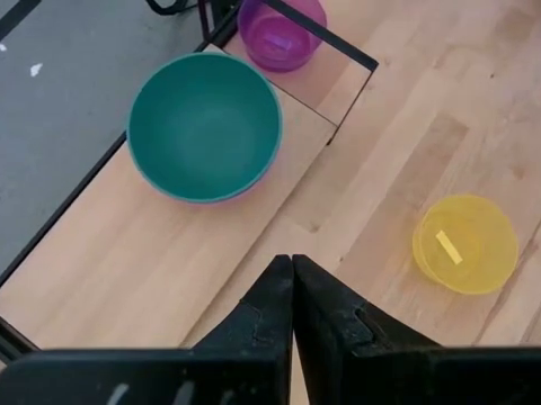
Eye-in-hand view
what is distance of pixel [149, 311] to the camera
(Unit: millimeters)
Estimated at 393 millimeters.
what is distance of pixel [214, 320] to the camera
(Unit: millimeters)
Estimated at 436 millimeters.
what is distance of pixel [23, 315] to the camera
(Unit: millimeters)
Estimated at 383 millimeters.
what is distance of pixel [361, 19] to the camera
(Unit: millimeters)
Estimated at 541 millimeters.
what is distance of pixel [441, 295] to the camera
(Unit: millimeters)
Estimated at 458 millimeters.
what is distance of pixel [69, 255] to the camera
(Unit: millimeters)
Estimated at 401 millimeters.
